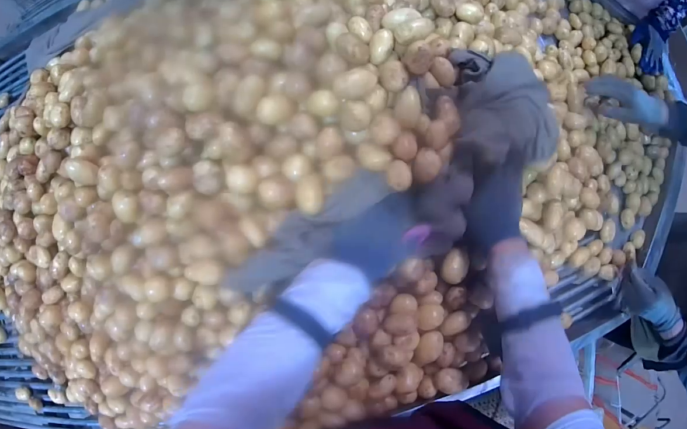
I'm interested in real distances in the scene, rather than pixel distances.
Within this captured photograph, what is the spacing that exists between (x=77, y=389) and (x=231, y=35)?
67.5cm

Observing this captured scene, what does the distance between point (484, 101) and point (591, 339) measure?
0.48 metres

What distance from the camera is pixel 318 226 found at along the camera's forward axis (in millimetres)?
459

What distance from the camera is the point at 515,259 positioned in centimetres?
42.1

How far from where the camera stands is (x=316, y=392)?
19.56 inches

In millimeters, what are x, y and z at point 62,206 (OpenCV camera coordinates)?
(-425, -3, 421)

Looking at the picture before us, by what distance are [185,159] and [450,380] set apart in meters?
0.50

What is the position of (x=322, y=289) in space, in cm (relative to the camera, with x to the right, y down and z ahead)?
(-2.2, 8.0, 37.3)

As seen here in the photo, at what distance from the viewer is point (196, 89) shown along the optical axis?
0.40 meters

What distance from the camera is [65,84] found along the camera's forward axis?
0.41m

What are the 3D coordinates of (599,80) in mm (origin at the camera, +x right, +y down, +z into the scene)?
(559, -275, 589)

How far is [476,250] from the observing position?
498mm

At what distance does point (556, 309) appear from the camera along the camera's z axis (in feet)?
1.23

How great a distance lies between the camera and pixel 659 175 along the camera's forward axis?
581mm

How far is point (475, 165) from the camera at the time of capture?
0.48 metres

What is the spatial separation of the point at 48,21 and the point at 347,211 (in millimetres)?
798
